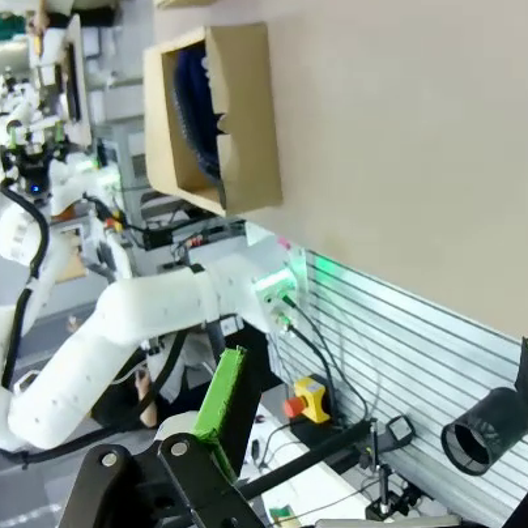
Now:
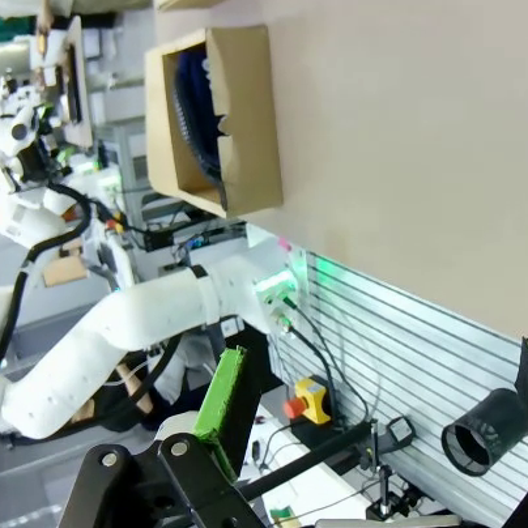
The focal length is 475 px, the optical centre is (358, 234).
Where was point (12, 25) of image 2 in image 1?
[11, 24]
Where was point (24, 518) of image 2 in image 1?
[23, 517]
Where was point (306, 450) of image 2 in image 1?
[305, 449]
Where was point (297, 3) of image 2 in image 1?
[296, 1]
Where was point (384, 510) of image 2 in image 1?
[384, 509]
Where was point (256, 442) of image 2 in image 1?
[256, 441]
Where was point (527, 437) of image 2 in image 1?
[527, 436]
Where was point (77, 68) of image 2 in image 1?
[76, 67]
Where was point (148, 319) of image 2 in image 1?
[146, 316]
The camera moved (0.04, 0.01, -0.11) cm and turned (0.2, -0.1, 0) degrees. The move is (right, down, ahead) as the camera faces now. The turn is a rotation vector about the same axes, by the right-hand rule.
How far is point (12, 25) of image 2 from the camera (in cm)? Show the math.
Match in image 1: (11, 24)
Lens distortion: too large to triangulate
Depth ≈ 287.4 cm
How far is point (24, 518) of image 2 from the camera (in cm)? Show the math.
Match in image 1: (23, 517)
Lens distortion: too large to triangulate
Depth ≈ 256.0 cm
